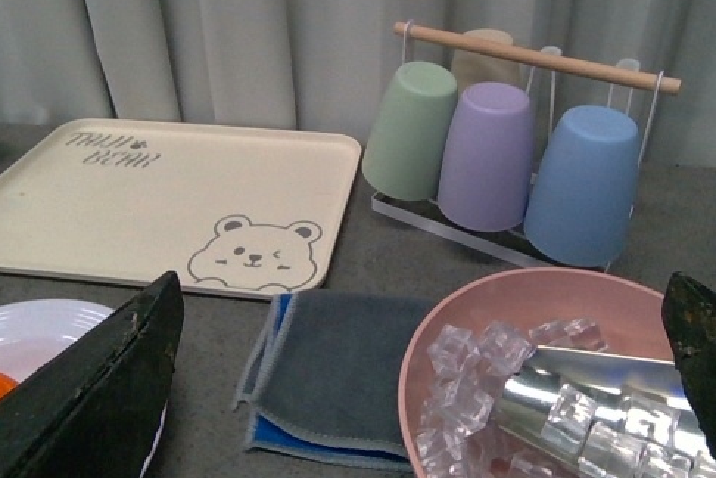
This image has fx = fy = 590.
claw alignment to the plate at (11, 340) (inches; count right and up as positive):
[-11, -10]
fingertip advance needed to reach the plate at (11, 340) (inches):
9
